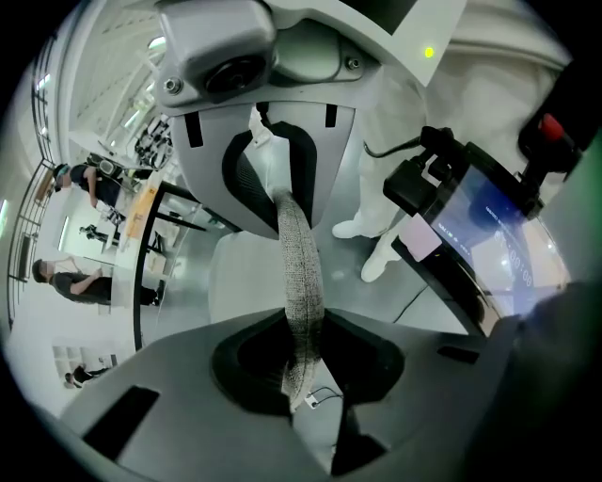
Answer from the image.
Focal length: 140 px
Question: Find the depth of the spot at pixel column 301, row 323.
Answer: In camera coordinates, the spot at pixel column 301, row 323 has a depth of 6.2 centimetres.

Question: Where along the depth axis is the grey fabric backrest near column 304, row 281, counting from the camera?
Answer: Relative to the camera, the grey fabric backrest near column 304, row 281 sits at a depth of 6.2 centimetres.

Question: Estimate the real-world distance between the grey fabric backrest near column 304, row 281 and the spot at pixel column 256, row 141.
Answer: The straight-line distance between the grey fabric backrest near column 304, row 281 and the spot at pixel column 256, row 141 is 187.1 centimetres.

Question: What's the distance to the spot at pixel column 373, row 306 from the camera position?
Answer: From the viewpoint of this photo, the spot at pixel column 373, row 306 is 72.0 centimetres away.

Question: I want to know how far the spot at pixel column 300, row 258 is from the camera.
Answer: The z-distance from the camera to the spot at pixel column 300, row 258 is 6.7 centimetres.

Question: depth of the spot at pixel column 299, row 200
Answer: From the lens, the spot at pixel column 299, row 200 is about 10.4 centimetres away.

